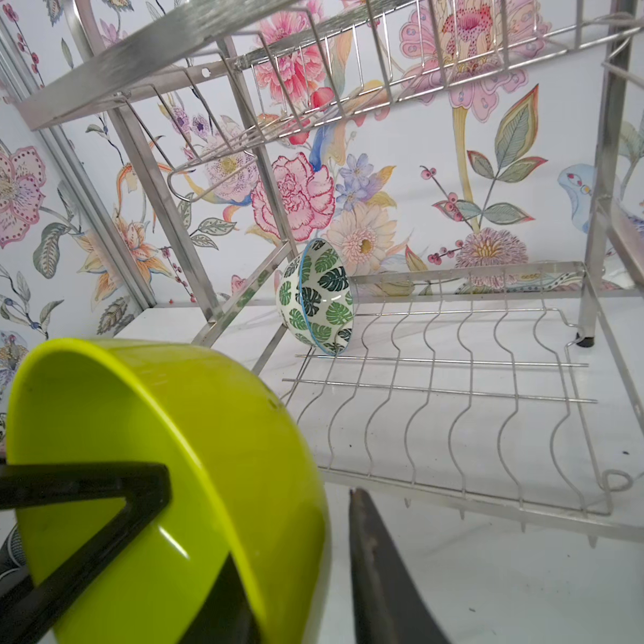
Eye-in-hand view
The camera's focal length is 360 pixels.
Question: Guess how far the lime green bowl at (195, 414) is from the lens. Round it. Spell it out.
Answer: seven centimetres

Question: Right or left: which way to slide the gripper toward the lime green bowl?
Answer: left

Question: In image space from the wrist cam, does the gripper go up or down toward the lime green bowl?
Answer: up

